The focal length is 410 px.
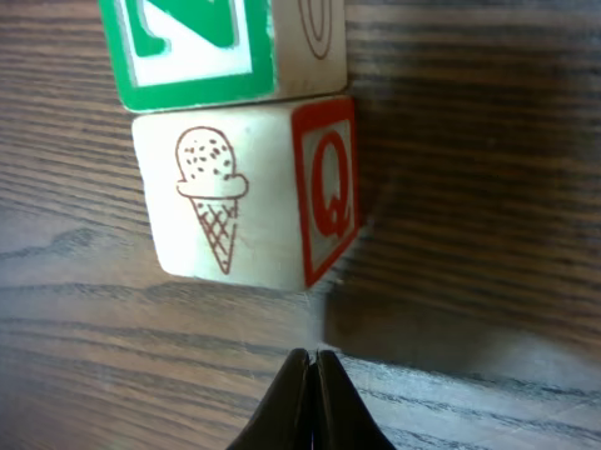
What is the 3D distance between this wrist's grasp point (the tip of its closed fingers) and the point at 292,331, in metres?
0.015

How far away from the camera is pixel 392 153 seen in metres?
0.081

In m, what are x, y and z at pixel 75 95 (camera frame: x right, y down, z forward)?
(-0.062, -0.036, 0.113)

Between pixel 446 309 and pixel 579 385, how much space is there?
3.0cm

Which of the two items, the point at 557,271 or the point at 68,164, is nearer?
the point at 557,271

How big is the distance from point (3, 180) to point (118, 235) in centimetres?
5.2

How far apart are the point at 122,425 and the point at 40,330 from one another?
0.160 feet

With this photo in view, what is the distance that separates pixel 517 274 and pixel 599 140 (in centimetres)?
2.8

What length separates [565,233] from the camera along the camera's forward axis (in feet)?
0.239

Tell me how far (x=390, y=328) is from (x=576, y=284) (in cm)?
3.9

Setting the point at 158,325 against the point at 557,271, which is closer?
the point at 557,271

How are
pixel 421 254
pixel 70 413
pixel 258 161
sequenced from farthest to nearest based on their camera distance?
pixel 70 413 → pixel 421 254 → pixel 258 161

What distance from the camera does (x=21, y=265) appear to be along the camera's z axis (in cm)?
15.1

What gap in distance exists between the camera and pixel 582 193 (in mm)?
70

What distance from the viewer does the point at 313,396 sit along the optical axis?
0.079 meters

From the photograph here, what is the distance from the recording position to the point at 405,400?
9.9 cm

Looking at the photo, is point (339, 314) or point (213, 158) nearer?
point (213, 158)

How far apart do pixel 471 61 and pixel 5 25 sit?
12.5 cm

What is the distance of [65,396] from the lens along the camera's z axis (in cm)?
16.9

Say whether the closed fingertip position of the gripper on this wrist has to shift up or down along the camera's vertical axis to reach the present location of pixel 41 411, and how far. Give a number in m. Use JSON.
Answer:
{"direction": "down", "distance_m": 0.049}

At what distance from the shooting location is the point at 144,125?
0.066 m

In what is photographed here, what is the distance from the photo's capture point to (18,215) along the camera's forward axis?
142mm

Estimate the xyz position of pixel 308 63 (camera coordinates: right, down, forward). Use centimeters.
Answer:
(0.1, -2.5, 6.4)

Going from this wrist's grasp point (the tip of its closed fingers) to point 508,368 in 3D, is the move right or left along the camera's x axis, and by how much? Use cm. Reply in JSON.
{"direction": "right", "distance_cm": 4.2}

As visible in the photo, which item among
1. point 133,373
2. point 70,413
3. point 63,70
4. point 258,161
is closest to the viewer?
point 258,161

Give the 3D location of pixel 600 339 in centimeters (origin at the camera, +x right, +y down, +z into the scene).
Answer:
(5.8, 2.2, 7.6)

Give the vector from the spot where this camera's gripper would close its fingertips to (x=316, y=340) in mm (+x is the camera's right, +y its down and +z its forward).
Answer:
(2, -5, 10)
